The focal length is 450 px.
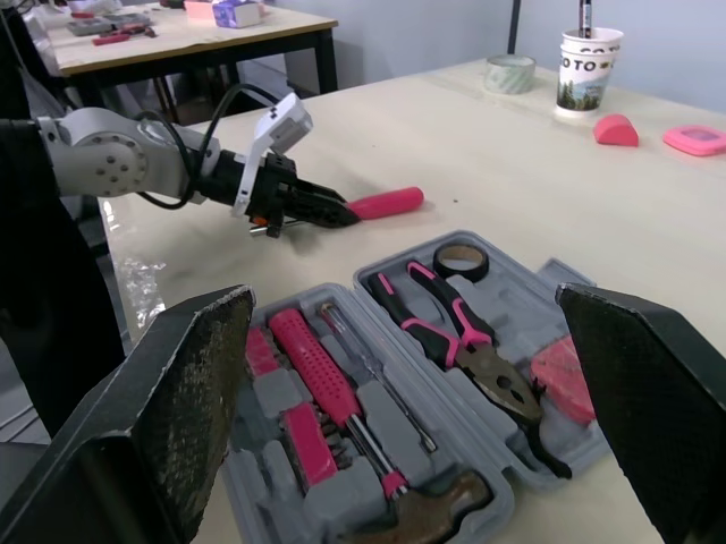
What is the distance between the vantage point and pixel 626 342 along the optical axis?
0.076 m

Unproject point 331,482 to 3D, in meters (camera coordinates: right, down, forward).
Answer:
(-0.016, 0.103, 0.219)

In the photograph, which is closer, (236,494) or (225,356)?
(225,356)

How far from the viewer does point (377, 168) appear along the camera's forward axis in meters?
0.512

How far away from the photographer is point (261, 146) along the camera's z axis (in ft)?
1.224

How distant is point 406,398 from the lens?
0.840 ft

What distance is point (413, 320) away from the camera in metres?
0.297

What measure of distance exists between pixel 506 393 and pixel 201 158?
0.982ft

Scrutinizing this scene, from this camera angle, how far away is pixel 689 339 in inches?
2.63

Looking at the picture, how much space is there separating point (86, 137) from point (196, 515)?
33.7 centimetres

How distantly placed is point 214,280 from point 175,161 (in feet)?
0.342

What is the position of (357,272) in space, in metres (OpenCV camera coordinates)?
(-0.004, -0.002, 0.337)

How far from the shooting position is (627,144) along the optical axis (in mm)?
520

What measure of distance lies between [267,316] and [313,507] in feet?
0.451

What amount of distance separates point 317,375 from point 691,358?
22.2 centimetres

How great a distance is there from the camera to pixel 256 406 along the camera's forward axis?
0.856 feet

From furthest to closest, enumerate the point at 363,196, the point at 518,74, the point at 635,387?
the point at 518,74 → the point at 363,196 → the point at 635,387

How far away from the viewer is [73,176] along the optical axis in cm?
32.8

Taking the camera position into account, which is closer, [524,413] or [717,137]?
[524,413]

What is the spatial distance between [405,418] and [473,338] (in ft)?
0.227

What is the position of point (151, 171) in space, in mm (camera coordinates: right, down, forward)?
(-175, -86, 362)

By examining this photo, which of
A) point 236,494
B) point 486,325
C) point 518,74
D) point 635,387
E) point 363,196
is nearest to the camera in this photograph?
point 635,387

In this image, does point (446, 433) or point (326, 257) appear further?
point (326, 257)
